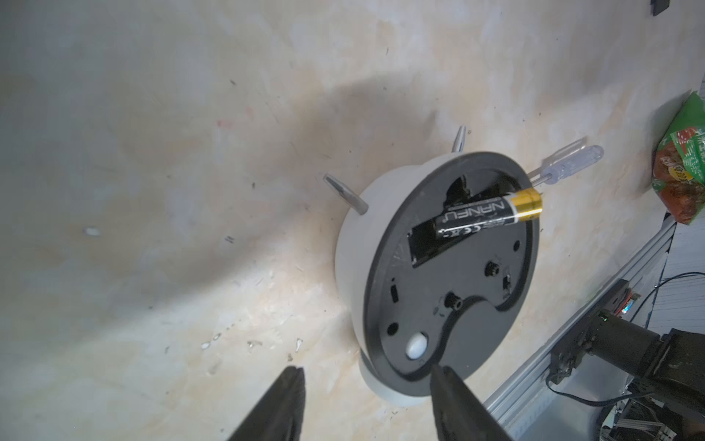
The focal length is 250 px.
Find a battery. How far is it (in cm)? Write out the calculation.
Location: (463, 219)
Opposite edges: (484, 200), (491, 227)
Size in the image = sqrt((491 - 484)^2 + (227 - 200)^2) = 28 px
Actual size: about 1.1 cm
Distance = focal length * actual size / size in the image = 250 * 1.1 / 28 = 9.8 cm
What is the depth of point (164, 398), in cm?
11.6
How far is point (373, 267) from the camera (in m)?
0.086
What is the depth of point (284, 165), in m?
0.114
